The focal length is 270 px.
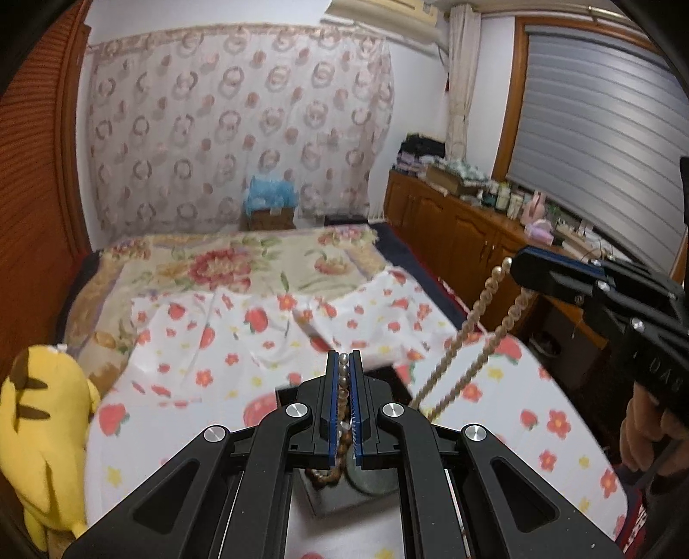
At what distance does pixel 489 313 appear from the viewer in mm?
1394

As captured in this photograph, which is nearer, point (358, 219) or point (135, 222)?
point (135, 222)

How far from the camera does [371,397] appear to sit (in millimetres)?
89

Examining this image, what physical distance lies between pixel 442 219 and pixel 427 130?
958mm

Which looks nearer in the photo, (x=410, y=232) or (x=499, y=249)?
(x=499, y=249)

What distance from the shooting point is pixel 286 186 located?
5.903 ft

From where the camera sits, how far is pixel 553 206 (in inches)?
45.67

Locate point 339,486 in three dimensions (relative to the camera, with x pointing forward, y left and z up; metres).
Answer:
(0.207, 0.005, -0.188)

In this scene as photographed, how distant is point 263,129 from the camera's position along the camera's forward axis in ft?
5.02

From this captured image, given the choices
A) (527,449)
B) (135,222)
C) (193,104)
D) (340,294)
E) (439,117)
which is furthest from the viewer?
(439,117)

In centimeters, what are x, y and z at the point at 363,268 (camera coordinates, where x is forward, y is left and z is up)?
(110.9, -8.1, 10.3)

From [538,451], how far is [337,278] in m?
0.88

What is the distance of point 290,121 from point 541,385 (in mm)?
1970

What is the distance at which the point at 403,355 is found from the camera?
600mm

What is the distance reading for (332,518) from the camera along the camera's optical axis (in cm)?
18.1

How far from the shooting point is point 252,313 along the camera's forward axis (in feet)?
2.45

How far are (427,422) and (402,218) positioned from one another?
214.0cm

